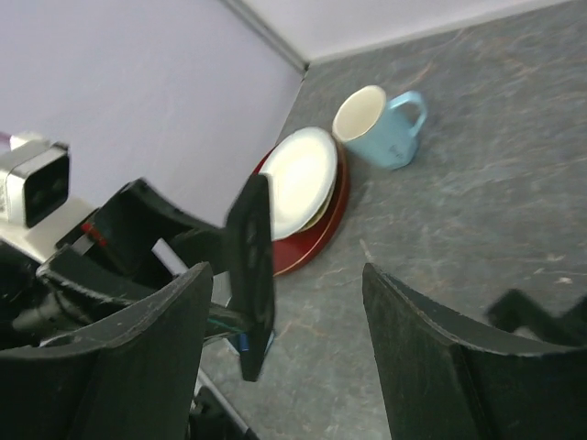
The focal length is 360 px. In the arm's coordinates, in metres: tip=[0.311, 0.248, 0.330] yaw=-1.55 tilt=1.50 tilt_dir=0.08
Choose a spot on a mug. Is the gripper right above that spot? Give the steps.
Mug: pixel (371, 126)
Where the gripper would land: (519, 378)
Offset right in the picture ≈ -0.039 m
Offset up in the picture ≈ 0.286 m
Picture right, in the arm's axes = (cos(yaw), sin(yaw)) = (cos(-1.55), sin(-1.55)) = (0.021, -1.000)
Picture up, in the arm's axes = (-sin(yaw), cos(yaw)) = (1.000, 0.021)
Move = offset right * picture right + offset up * picture up = -0.039 * (0.021, -1.000) + 0.286 * (1.000, 0.021) = (0.285, 0.045) m
New position = tip + move = (0.311, 0.248) + (0.285, 0.045) = (0.596, 0.293) m
Length of the move = sqrt(0.285^2 + 0.045^2) = 0.289 m
Lined up (within 0.02 m)? 0.289 >= 0.02, so no
